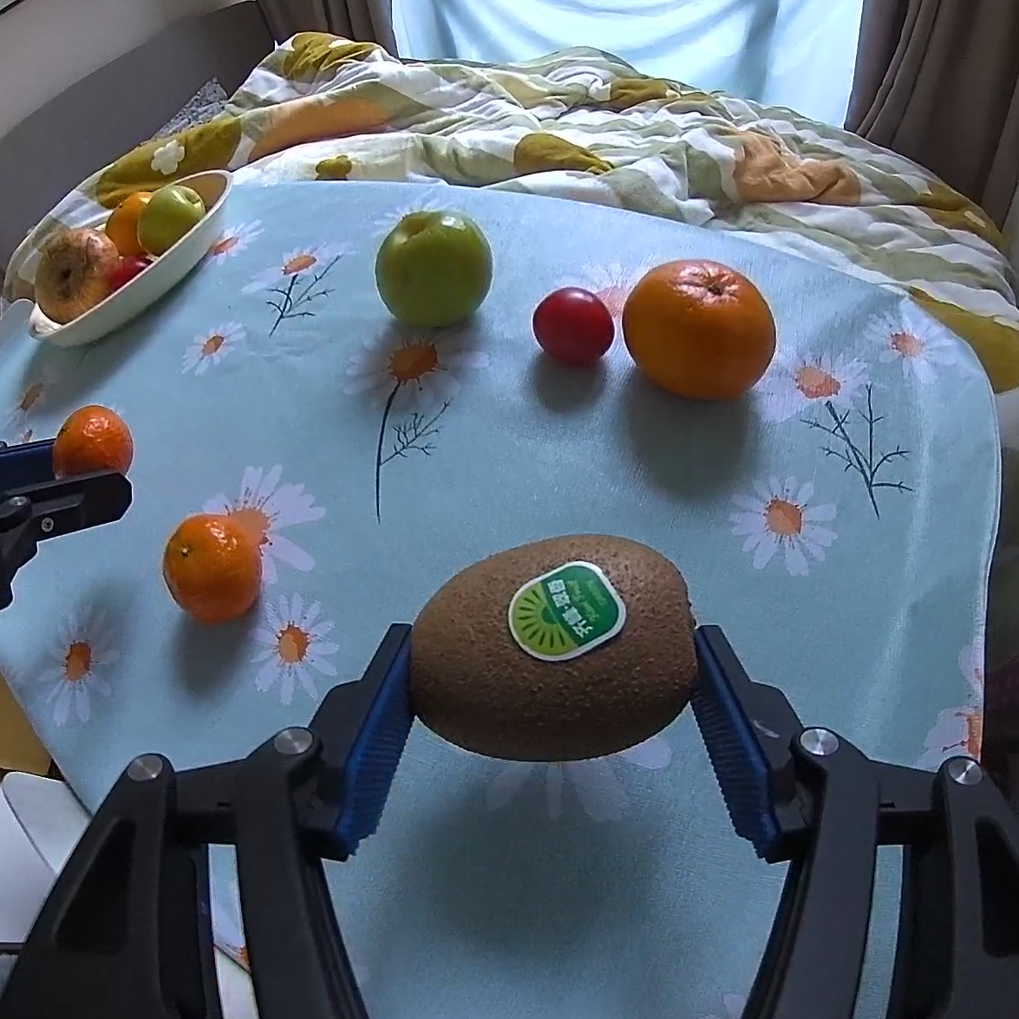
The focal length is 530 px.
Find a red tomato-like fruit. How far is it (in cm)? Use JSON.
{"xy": [571, 323], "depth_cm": 19.9}
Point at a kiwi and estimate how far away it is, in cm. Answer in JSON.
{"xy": [504, 702], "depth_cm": 9.3}
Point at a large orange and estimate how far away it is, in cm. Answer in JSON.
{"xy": [696, 326], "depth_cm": 17.2}
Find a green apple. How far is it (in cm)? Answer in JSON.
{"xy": [436, 256], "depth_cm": 19.4}
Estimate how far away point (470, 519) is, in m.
0.18
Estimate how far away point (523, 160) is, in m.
0.62
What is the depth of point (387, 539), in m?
0.18
